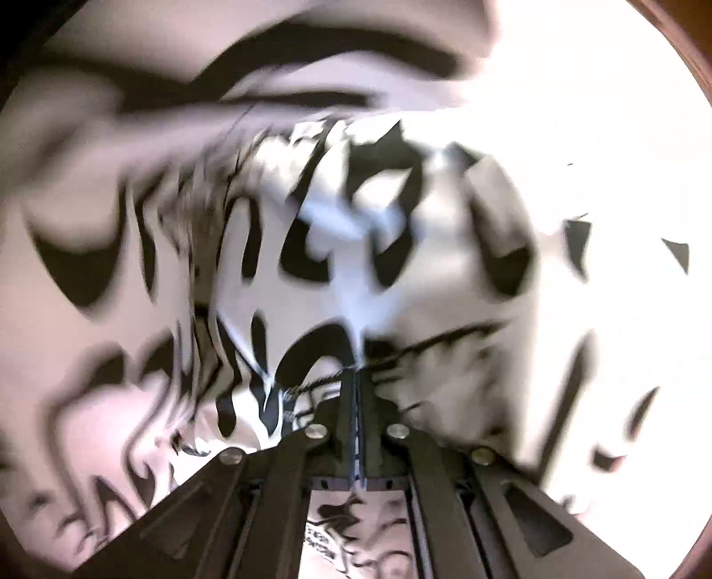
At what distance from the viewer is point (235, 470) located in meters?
0.058

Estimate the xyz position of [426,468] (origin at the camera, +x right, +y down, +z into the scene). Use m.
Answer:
(0.018, 0.043, 0.061)

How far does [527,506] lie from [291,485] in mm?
60

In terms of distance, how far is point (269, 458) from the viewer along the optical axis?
0.224 ft

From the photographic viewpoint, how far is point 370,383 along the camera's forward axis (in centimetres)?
10.8

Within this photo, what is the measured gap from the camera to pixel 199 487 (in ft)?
0.165

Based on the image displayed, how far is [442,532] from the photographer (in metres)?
0.040

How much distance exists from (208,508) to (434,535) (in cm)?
5.1

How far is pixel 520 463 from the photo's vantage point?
6.3 cm

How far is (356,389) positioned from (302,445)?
1.50 inches

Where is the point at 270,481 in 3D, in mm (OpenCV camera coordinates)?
(-22, 44, 56)

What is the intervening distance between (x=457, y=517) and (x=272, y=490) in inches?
1.71

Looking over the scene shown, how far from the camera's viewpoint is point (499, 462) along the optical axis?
0.061 m

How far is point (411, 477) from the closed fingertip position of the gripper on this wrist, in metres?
0.071

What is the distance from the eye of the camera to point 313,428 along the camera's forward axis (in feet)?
0.262

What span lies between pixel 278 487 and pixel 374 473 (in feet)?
0.088

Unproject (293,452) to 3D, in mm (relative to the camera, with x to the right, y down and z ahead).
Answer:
(-18, 42, 68)

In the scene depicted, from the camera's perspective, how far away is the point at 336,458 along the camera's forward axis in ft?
0.234
